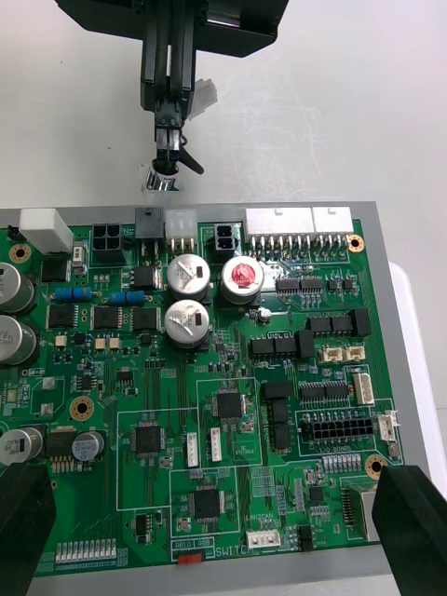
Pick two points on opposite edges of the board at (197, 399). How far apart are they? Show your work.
Real size ≈ 12.6 cm
Opposite edges: (186, 244), (210, 559)
Size in pixels = sqrt((210 - 186)^2 + (559 - 244)^2) = 316 px
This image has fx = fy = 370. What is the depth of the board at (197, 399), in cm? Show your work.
Depth = focal length * real size / size in pixels = 370 * 12.6 / 316 = 14.8 cm
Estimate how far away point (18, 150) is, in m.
0.346
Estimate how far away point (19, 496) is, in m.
0.080
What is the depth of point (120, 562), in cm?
13.2
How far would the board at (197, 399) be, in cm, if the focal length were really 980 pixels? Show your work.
Depth = focal length * real size / size in pixels = 980 * 12.6 / 316 = 39.1 cm
